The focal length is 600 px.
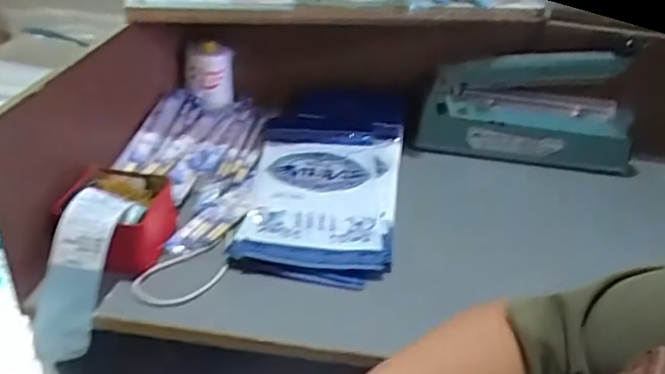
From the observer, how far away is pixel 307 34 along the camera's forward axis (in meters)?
0.971

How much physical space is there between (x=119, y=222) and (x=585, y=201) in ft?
2.179

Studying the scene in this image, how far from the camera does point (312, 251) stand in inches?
24.91

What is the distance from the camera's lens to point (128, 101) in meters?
0.898

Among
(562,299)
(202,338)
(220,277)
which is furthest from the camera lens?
(220,277)

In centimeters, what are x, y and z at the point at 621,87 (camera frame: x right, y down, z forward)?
(41.8, -14.4, 87.3)

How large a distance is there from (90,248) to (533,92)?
645mm

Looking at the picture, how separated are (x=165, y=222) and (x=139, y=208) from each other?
5.5 centimetres

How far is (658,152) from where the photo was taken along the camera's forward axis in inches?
35.24

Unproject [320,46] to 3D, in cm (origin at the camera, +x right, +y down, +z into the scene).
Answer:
(-2.0, -24.4, 105.2)

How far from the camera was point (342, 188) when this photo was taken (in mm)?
718

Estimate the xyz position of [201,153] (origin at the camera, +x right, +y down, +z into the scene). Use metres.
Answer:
(-0.170, -0.043, 0.781)

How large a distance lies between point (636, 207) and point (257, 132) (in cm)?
56.8

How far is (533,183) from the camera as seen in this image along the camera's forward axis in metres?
0.895

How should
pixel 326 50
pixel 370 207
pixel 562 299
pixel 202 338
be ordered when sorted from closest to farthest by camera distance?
pixel 562 299
pixel 202 338
pixel 370 207
pixel 326 50

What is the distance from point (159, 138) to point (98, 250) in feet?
0.832

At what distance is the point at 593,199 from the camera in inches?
35.37

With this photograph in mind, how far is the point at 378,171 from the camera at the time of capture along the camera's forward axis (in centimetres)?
78.2

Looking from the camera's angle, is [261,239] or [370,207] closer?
[261,239]

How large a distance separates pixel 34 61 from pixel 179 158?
24.69 inches

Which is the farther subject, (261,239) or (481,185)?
(481,185)

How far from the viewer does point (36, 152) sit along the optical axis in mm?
567

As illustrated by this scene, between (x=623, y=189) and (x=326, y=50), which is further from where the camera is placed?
(x=326, y=50)
